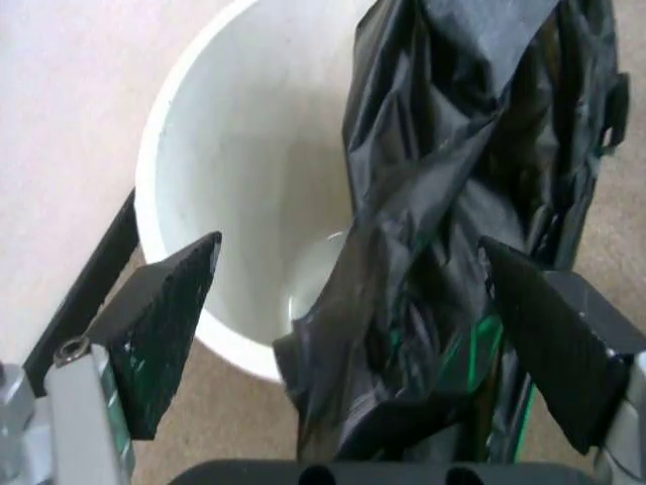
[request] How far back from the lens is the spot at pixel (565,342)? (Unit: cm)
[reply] 8.3 cm
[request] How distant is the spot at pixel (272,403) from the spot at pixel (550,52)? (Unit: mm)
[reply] 380 mm
